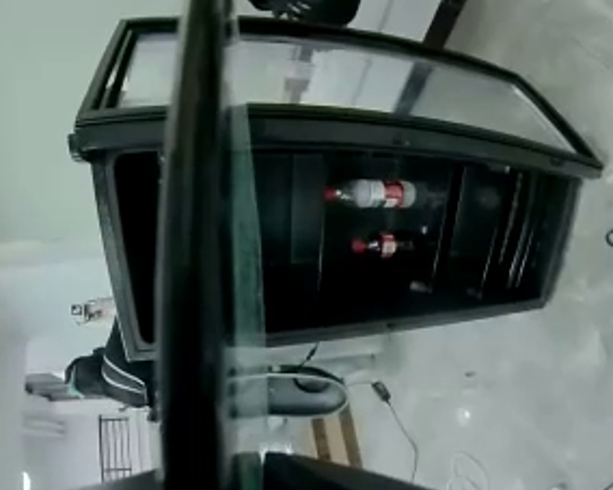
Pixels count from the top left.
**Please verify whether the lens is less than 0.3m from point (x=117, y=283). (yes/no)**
No.

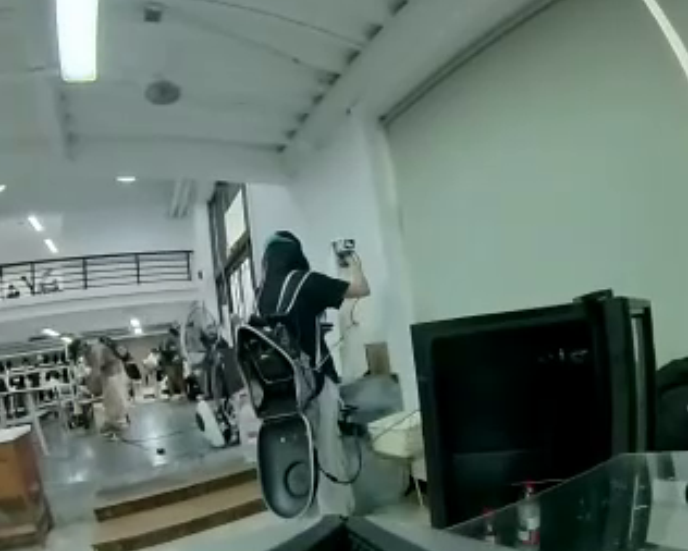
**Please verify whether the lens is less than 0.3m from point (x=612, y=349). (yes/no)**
No.

